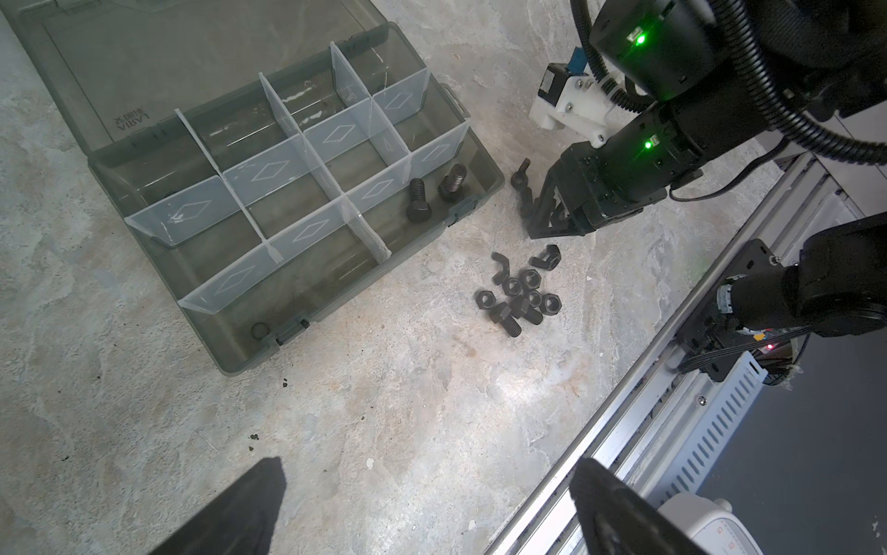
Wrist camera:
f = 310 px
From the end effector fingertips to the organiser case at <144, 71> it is 43.3 centimetres.
